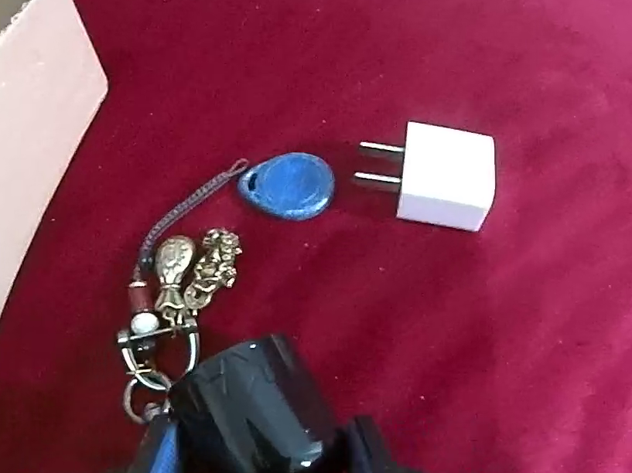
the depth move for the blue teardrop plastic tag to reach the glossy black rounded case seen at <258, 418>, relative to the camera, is closer
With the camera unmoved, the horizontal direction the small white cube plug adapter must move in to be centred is left.
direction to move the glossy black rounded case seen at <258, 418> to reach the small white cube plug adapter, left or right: right
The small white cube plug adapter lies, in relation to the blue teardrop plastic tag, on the right side of it in the image.
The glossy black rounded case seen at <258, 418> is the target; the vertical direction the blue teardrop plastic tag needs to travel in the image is down.
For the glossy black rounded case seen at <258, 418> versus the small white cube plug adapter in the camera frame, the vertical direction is down.
